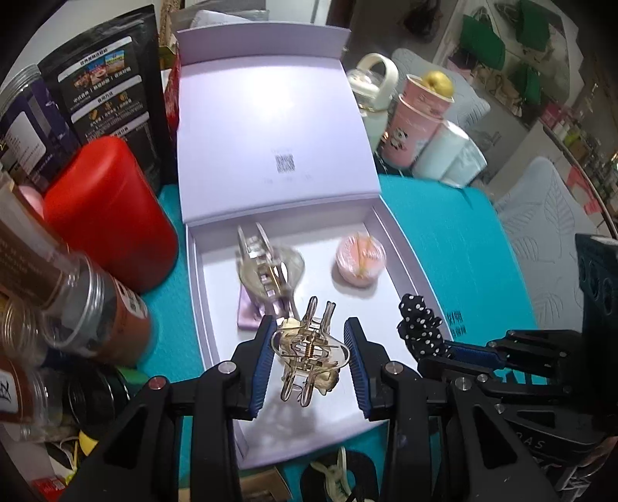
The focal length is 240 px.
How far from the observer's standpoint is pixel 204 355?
0.537 feet

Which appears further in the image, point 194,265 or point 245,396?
point 194,265

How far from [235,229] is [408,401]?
225 mm

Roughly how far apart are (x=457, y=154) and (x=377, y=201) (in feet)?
0.777

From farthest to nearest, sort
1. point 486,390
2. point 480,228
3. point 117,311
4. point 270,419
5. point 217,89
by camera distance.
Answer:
point 480,228 → point 217,89 → point 270,419 → point 117,311 → point 486,390

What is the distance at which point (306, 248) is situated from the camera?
282 millimetres

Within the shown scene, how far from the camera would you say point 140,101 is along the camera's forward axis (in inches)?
6.48

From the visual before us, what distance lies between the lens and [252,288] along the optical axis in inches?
6.97

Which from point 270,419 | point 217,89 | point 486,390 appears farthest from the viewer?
point 217,89

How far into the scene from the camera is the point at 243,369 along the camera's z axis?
0.081 meters

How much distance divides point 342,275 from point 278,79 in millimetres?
255

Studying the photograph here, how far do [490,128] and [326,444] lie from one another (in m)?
2.365

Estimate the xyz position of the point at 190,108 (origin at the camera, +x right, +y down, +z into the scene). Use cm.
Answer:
(-13.1, -17.1, 20.2)

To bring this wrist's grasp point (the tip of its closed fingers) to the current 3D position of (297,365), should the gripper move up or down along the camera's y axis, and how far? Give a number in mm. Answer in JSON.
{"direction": "down", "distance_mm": 23}

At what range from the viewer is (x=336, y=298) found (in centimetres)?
25.9

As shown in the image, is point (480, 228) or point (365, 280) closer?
point (365, 280)

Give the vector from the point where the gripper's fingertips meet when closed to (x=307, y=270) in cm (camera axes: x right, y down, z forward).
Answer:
(0.0, -2.5, 13.9)

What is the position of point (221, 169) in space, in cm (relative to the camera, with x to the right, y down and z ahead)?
(-8.7, -9.3, 21.6)

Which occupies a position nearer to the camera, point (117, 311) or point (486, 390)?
point (486, 390)

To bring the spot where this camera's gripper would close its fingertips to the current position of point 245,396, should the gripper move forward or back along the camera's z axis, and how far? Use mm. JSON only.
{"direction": "back", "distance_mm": 61}

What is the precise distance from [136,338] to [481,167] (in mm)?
546

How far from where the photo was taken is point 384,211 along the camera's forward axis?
268 mm

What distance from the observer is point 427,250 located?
31.6cm

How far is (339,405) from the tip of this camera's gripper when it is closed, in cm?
13.6

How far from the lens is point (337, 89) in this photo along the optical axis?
25.1 cm

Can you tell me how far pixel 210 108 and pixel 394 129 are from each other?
0.993 ft

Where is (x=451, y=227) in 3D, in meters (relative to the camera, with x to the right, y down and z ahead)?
(0.241, -0.057, 0.344)
